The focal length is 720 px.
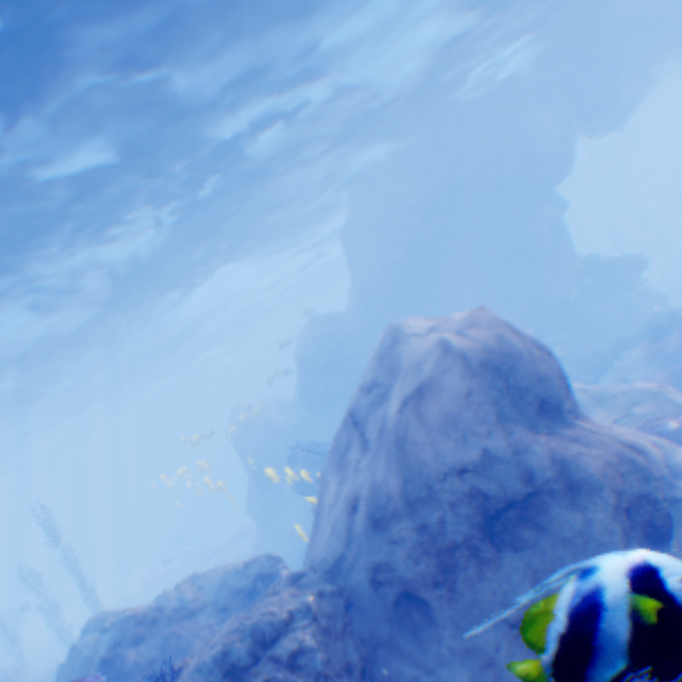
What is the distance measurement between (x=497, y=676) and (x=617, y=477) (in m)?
2.35

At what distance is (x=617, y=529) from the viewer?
733 cm

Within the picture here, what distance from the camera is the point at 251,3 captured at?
1575 cm

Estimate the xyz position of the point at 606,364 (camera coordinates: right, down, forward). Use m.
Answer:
(8.57, 1.14, 26.39)

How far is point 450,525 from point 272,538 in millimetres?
24556

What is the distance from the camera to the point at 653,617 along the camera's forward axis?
2.16 metres

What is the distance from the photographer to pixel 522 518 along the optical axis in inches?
297

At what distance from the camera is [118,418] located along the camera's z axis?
223 feet

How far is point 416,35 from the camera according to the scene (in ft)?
74.4

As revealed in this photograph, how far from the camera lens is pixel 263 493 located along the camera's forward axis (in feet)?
107

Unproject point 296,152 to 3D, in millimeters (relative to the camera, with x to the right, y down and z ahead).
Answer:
(-1694, -5908, 25757)

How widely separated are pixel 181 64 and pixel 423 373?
10617mm

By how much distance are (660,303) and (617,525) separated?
1122 inches

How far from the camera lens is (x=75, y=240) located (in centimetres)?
2105

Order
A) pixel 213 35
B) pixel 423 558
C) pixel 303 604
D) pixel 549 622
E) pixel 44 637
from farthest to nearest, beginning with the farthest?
1. pixel 44 637
2. pixel 213 35
3. pixel 423 558
4. pixel 303 604
5. pixel 549 622

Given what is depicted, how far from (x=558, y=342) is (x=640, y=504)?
2309 centimetres

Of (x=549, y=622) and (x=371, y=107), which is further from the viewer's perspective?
(x=371, y=107)

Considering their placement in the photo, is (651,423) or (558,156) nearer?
(651,423)

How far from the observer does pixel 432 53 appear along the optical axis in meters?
24.8

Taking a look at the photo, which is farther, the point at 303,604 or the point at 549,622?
the point at 303,604

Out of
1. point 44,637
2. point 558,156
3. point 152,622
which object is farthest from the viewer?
point 44,637

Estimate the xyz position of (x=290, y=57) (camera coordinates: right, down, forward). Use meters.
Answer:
(-1.42, -6.46, 19.01)

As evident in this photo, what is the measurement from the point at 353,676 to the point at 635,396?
10.9m
